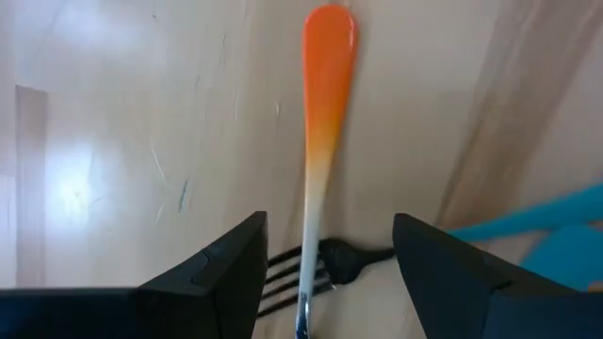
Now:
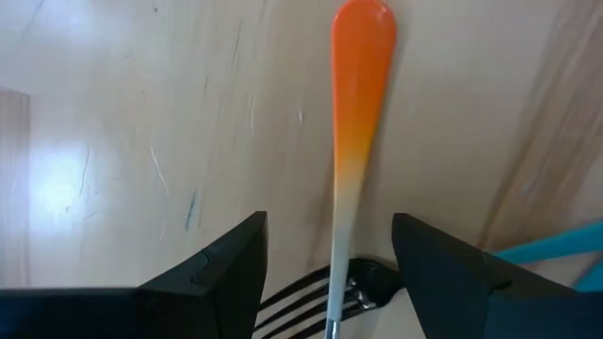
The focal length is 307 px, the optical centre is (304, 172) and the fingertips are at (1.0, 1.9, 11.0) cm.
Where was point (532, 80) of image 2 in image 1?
[477, 78]
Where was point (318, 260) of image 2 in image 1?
[294, 238]
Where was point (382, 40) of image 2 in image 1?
[345, 44]
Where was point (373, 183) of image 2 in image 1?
[341, 171]
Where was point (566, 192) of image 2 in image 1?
[512, 177]
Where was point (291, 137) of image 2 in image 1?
[270, 128]
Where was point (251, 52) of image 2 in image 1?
[235, 52]
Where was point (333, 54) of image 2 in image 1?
[304, 54]
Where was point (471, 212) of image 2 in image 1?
[428, 197]
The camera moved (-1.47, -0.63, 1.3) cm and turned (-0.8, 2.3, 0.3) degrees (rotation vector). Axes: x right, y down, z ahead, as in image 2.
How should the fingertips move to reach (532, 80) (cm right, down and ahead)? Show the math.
Same point in image 1: (477, 78)
Lens distortion: small
With the camera's turn undone = (477, 78) rotated by (0.8, -2.3, -0.3) degrees = (461, 74)
Disparity in x = 461 - 532 = -71 px
Pixels from centre = 461 - 304 = 157 px
Depth = (focal length * move right - pixels from centre * move ahead) / disparity = (307 * (-1.47) - 157 * 1.3) / (-71) = (-451.29 - 204.1) / (-71) = -655.39 / (-71) = 9.2 cm
Right of the camera = (x - centre x) * depth / focal length = (532 - 304) * 9.2 / 307 = 6.8 cm
Down from the camera = (y - centre y) * depth / focal length = (80 - 172) * 9.2 / 307 = -2.8 cm
Offset = (right, down, depth) - fingertips = (6.8, -2.8, 9.2) - (1.0, 1.9, 11.0) = (5.8, -4.7, -1.8) cm
Between the fingers? no
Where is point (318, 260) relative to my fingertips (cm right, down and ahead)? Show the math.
Same point in image 1: (294, 238)
Lens distortion: small
With the camera's turn undone = (294, 238) rotated by (0.8, -2.3, -0.3) degrees = (282, 234)
Disparity in x = 282 - 318 = -36 px
Pixels from centre = 282 - 304 = -22 px
Depth = (focal length * move right - pixels from centre * move ahead) / disparity = (307 * (-1.47) - (-22) * 1.3) / (-36) = (-451.29 - (-28.6)) / (-36) = -422.69 / (-36) = 11.7 cm
Right of the camera = (x - centre x) * depth / focal length = (318 - 304) * 11.7 / 307 = 0.5 cm
Down from the camera = (y - centre y) * depth / focal length = (260 - 172) * 11.7 / 307 = 3.4 cm
Offset = (right, down, depth) - fingertips = (0.5, 3.4, 11.7) - (1.0, 1.9, 11.0) = (-0.5, 1.5, 0.7) cm
Between the fingers? maybe
